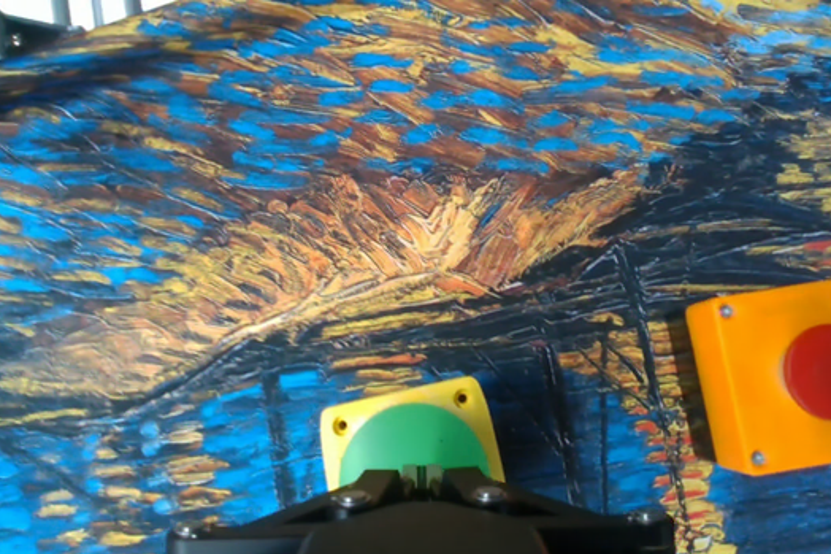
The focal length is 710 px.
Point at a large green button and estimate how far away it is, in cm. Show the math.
Position in the image: (403, 442)
Edge pixels: (320, 436), (491, 428)
Apparent size = sqrt((491 - 320)^2 + (436 - 428)^2) = 171 px
Physical size ≈ 7.3 cm
Depth = focal length * physical size / apparent size = 710 * 7.3 / 171 = 30.3 cm
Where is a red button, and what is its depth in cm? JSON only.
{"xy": [800, 378], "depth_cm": 29.0}
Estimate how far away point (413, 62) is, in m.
0.398
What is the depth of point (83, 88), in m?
0.391
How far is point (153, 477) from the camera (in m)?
0.365
